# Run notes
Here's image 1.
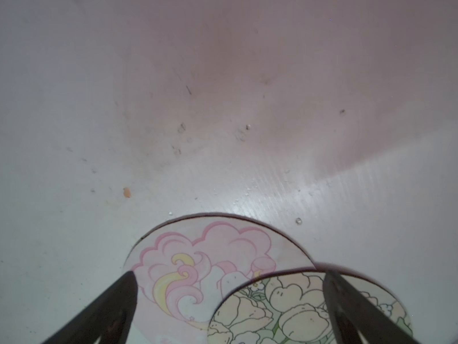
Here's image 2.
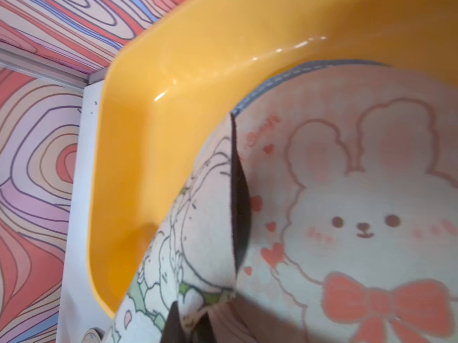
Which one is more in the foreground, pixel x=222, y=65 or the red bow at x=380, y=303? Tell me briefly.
Going with the red bow at x=380, y=303.

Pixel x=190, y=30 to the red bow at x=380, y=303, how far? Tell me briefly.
Roughly 22 centimetres in a straight line.

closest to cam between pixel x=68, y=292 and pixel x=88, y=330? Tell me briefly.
Pixel x=88, y=330, it seems.

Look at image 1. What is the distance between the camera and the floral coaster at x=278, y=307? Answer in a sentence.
The camera is 17 centimetres from the floral coaster at x=278, y=307.

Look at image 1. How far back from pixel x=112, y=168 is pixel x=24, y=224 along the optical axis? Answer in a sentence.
The gap is 3 centimetres.

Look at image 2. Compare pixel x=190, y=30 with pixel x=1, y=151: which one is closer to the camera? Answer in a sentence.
The closer one is pixel x=190, y=30.

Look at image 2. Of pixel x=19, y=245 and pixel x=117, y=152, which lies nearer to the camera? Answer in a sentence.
It looks like pixel x=117, y=152 is nearer.

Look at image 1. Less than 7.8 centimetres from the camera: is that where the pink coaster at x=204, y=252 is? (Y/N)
N

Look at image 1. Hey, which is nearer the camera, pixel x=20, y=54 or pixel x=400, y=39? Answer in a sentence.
Pixel x=400, y=39 is closer to the camera.

